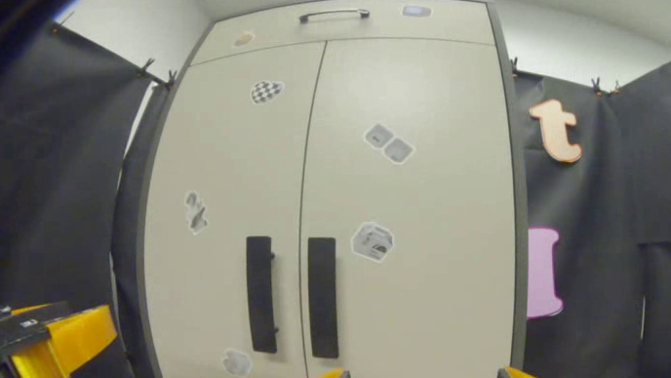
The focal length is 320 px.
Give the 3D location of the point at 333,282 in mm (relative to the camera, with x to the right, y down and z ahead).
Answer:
(-5, 106, 304)

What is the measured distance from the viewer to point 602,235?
0.724 meters

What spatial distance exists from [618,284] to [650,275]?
14.2cm

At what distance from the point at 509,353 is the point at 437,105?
0.357 metres

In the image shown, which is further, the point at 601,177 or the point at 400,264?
the point at 601,177

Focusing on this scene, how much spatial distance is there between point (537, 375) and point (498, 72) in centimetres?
96.5

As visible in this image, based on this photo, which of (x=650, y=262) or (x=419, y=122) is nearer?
(x=419, y=122)

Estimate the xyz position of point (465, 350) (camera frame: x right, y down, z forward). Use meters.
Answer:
(0.139, 0.202, 0.282)

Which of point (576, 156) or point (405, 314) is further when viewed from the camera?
point (576, 156)

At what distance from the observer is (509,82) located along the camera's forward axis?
1.188 ft

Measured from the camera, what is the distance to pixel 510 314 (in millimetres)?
282

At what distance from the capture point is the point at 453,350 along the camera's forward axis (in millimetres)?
285

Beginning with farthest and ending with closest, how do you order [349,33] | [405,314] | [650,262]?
[650,262] > [349,33] > [405,314]

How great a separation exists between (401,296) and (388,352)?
7.6cm

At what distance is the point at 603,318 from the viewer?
640mm

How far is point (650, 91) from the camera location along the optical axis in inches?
25.39

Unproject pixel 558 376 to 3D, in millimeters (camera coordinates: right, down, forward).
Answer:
(677, 652, 622)

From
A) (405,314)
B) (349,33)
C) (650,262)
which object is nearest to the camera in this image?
(405,314)

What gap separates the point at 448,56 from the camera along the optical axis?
1.287 feet

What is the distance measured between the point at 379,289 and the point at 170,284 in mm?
287

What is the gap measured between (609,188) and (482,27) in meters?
0.825

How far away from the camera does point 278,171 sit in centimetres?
38.2

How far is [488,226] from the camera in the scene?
31.6 cm
